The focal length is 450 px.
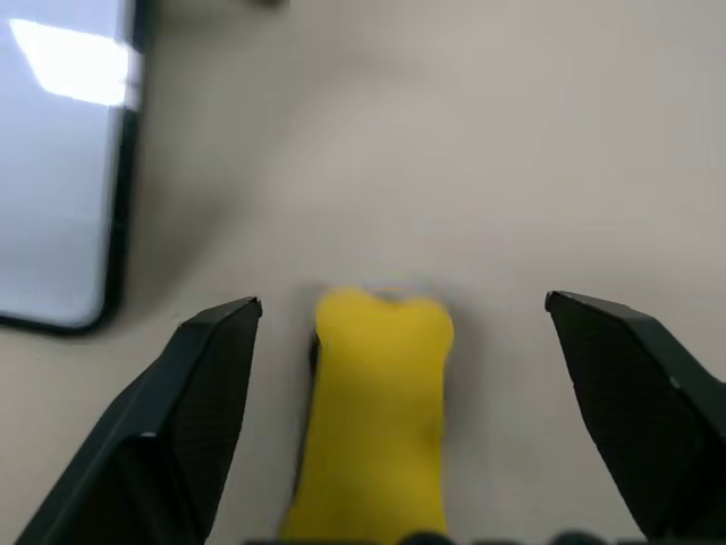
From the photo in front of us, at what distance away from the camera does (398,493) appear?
0.349ft

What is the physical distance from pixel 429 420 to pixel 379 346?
0.074 feet

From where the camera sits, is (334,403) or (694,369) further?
(334,403)

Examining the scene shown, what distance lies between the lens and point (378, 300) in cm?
12.2

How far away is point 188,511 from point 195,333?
0.03m

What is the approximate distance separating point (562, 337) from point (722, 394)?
0.04 metres

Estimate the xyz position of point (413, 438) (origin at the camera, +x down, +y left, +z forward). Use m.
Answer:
(0.042, -0.014, 0.111)

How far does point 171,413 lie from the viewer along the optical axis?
61 millimetres

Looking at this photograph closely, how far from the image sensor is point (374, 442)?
11.0 cm

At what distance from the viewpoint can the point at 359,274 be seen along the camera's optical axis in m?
0.13

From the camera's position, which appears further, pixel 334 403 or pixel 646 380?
pixel 334 403

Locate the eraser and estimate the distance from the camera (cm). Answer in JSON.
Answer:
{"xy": [374, 410], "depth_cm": 11.1}

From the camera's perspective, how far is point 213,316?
82mm

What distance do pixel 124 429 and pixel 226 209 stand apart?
78 millimetres

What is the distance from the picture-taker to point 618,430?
0.08 m

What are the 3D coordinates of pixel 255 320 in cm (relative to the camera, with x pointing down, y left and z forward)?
(1.1, 2.2, 9.9)

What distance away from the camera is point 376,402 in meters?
0.11

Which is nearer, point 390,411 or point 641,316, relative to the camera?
point 641,316
